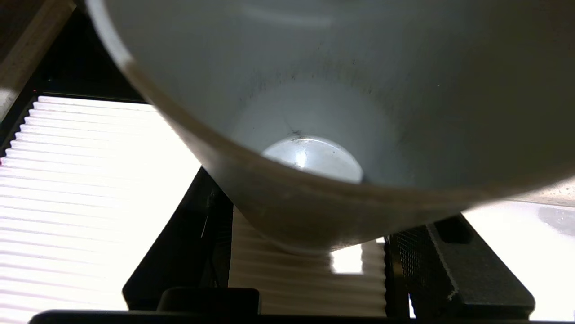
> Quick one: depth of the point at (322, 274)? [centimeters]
About 12.5 cm.
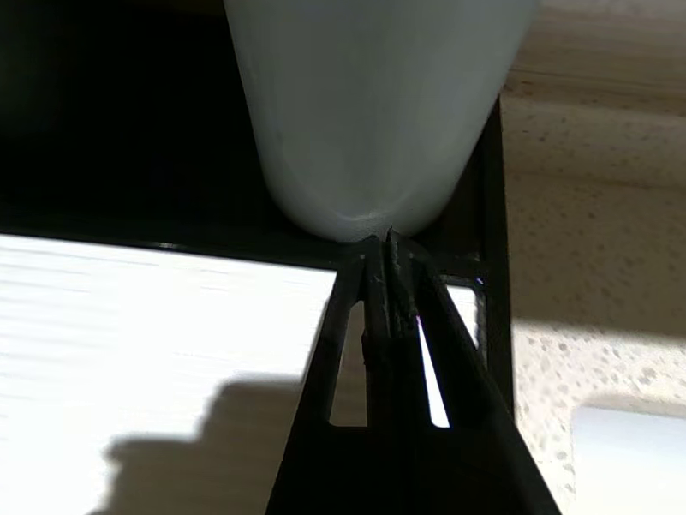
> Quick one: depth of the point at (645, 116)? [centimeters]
About 23.7 cm.
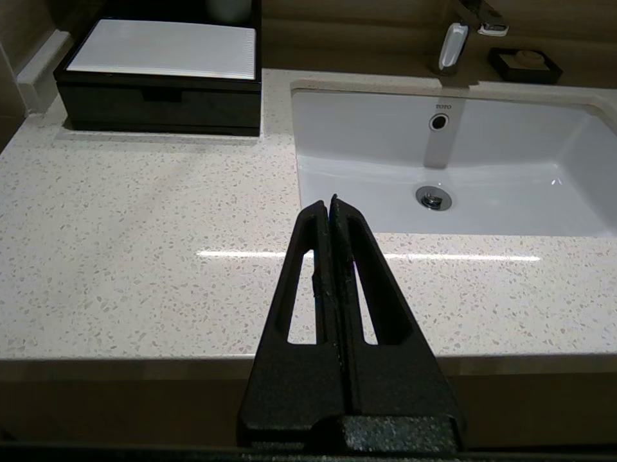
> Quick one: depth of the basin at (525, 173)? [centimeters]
About 71.9 cm.
